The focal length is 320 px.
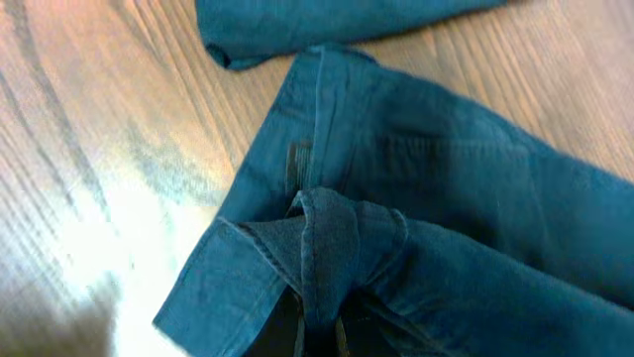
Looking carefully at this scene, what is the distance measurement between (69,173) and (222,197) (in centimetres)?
9.1

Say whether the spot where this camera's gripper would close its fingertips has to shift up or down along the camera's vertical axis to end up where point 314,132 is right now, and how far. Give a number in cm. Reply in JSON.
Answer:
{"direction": "up", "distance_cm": 6.6}

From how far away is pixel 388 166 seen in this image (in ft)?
0.769

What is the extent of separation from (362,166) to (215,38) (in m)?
0.125

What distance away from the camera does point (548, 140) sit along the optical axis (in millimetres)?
270

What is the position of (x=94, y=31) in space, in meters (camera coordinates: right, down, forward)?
(-0.142, -0.093, 0.201)

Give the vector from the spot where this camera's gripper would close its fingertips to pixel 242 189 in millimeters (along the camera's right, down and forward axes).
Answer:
(-50, -27, 117)

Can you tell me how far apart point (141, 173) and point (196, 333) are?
0.349 feet

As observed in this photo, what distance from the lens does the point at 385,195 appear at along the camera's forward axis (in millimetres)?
232

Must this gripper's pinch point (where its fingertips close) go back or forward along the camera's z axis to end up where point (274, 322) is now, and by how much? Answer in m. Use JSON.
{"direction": "back", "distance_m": 0.028}

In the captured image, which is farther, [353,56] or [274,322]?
[353,56]

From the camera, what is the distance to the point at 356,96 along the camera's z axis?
231 millimetres

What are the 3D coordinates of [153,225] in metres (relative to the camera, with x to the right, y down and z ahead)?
(-0.105, 0.029, 0.202)

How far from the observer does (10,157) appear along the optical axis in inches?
7.36

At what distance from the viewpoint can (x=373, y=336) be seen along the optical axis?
0.062 metres

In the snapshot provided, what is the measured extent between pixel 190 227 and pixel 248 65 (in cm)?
11.4

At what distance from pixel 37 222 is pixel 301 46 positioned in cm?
19.4

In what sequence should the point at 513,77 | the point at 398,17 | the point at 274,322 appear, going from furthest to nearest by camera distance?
the point at 513,77, the point at 398,17, the point at 274,322

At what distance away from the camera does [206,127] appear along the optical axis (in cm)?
21.2

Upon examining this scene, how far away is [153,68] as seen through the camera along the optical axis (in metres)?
0.207

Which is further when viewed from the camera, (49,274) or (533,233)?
(533,233)

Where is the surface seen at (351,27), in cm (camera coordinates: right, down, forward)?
(2.2, -10.2, 21.6)

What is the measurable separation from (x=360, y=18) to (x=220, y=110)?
0.366 ft

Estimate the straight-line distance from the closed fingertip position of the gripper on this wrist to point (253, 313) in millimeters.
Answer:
120

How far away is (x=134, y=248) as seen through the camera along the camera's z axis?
0.651 ft

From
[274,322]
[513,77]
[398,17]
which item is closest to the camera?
[274,322]
